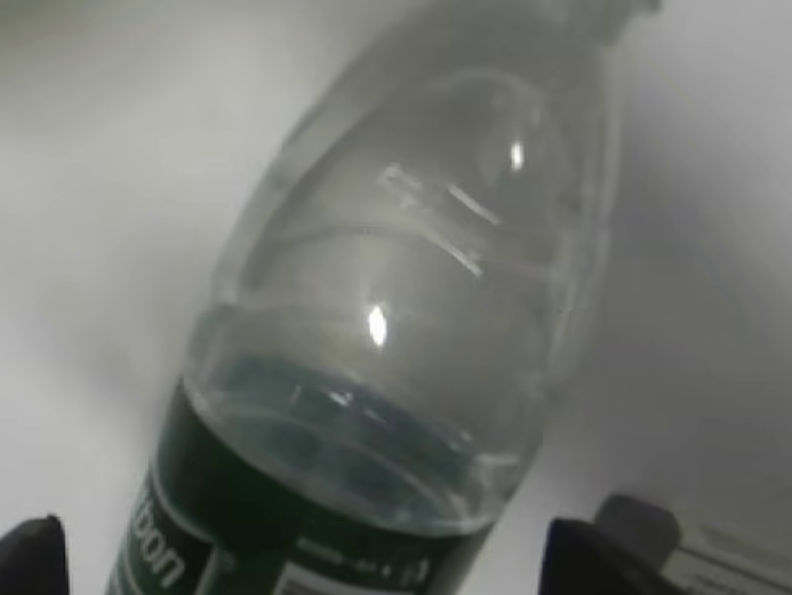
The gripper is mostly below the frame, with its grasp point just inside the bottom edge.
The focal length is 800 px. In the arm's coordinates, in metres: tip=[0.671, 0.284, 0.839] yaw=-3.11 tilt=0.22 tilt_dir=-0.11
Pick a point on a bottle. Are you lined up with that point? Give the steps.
Bottle: pixel (465, 219)
Spot straight below the gripper: (297, 573)
Offset right in the image ≈ 0.020 m
Offset up in the image ≈ 0.044 m
Image right, in the arm's axes = (cos(yaw), sin(yaw)) = (cos(-3.11), sin(-3.11)) = (-1.000, -0.032)
Image up, in the arm's axes = (-sin(yaw), cos(yaw)) = (0.032, -1.000)
Move = offset right × image right + offset up × image up = 0.020 × (-1.000, -0.032) + 0.044 × (0.032, -1.000) = (-0.019, -0.045) m
Target = tip + move = (0.671, 0.284) + (-0.019, -0.045) = (0.652, 0.239) m
Distance to move = √((-0.019)² + (-0.045)²) = 0.049 m
Lined up (within 0.02 m)? 0.049 ≥ 0.02, so no
